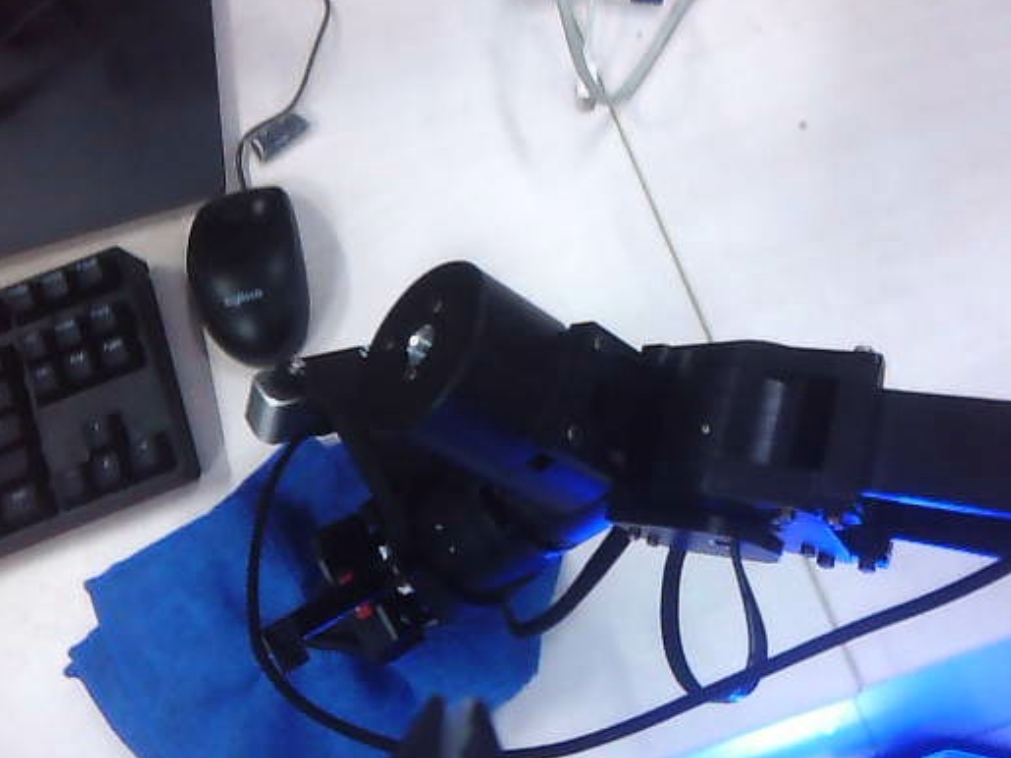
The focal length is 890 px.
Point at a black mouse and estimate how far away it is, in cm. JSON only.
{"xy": [244, 254], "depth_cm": 48.4}
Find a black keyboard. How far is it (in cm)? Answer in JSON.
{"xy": [40, 399], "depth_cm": 46.1}
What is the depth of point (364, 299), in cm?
50.3
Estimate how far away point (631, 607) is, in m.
0.433
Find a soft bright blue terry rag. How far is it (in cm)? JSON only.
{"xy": [165, 664], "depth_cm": 42.1}
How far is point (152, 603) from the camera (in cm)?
42.7
